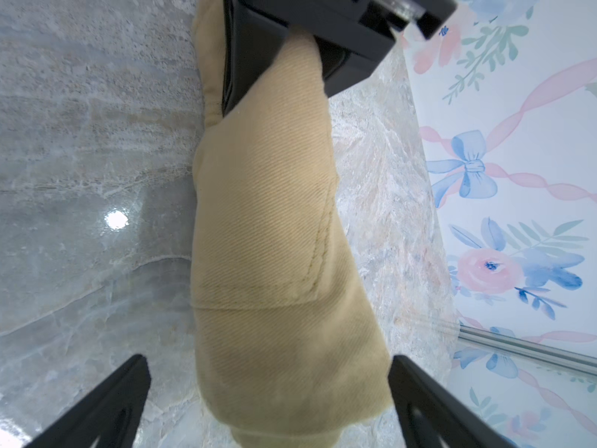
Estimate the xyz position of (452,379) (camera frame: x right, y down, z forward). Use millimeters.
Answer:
(417, 397, 729)

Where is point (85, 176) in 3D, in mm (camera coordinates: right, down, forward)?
(-121, -25, 132)

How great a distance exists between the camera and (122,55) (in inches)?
5.70

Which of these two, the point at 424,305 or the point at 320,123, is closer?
the point at 320,123

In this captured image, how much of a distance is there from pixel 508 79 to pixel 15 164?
1.941ft

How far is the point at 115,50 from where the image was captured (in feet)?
0.47

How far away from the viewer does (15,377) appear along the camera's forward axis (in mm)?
112

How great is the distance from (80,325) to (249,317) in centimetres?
10.4

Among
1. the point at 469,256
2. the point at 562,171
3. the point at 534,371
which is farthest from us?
the point at 534,371

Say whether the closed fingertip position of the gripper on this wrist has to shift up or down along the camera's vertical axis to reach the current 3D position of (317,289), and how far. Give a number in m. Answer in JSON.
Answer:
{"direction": "up", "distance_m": 0.023}

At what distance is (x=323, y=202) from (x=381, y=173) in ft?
1.01

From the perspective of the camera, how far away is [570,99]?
40.6cm

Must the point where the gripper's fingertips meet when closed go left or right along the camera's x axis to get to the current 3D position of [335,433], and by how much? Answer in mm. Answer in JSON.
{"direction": "right", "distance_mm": 24}

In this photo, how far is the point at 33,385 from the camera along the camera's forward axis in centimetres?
11.7

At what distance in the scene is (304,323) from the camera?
0.369 feet

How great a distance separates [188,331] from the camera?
0.585 ft

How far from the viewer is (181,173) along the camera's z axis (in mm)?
173

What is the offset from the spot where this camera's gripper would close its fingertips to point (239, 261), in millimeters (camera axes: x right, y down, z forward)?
(-19, -35, 16)

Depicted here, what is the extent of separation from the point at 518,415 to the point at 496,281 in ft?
0.99

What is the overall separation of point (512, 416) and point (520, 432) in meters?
0.03

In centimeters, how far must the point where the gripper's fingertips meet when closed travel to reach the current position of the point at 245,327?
2.4

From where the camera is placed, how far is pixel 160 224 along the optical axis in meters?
0.16

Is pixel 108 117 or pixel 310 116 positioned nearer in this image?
pixel 310 116

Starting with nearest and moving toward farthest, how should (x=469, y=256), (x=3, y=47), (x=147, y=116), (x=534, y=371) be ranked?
(x=3, y=47), (x=147, y=116), (x=469, y=256), (x=534, y=371)

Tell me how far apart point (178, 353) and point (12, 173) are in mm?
137

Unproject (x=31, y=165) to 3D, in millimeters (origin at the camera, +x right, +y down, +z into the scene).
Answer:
(-136, -28, 116)

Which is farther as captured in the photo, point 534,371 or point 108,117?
point 534,371
